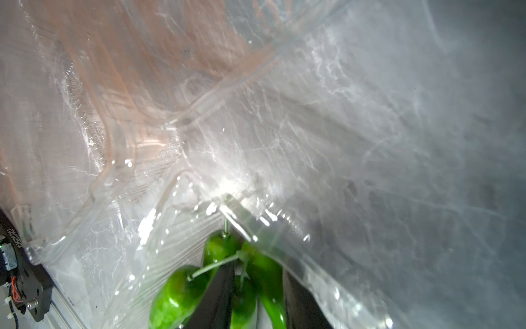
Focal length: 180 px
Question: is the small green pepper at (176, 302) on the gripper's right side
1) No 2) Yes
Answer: 1

